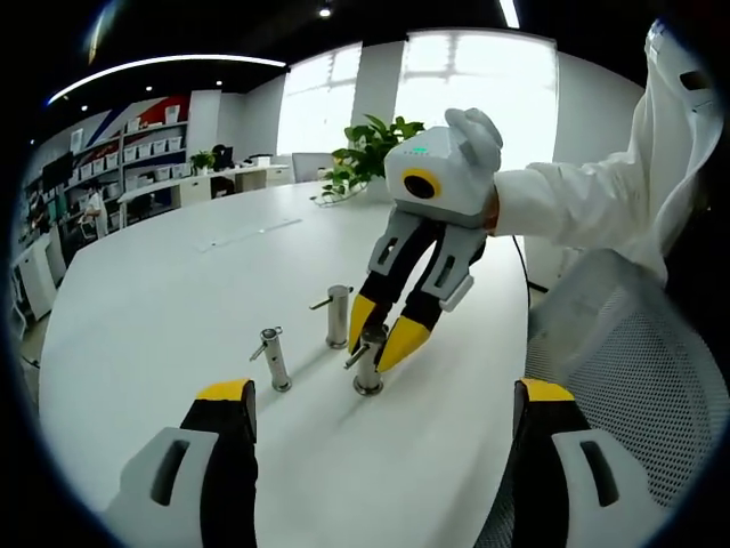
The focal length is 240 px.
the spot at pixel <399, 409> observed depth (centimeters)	18.6
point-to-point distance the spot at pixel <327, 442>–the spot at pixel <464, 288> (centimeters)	15.7
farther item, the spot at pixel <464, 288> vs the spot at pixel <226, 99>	spot at pixel <226, 99>
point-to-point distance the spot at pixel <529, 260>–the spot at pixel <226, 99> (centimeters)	602.0
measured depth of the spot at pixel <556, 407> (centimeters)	6.7
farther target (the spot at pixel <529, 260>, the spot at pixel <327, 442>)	spot at pixel <529, 260>
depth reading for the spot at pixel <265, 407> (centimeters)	16.6
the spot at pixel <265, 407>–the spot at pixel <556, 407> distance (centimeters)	20.3
